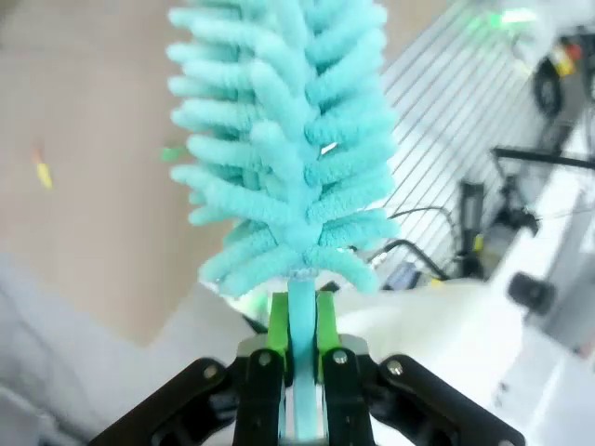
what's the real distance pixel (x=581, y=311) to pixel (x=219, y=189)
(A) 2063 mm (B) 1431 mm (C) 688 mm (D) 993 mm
D
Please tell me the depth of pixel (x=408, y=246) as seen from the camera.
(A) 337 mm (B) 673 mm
B
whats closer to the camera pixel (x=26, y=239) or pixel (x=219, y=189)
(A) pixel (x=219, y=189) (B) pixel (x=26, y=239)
A
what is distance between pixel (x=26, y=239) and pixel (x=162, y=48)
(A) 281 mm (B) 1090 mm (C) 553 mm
A
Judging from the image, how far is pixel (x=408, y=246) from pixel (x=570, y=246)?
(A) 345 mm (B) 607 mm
B
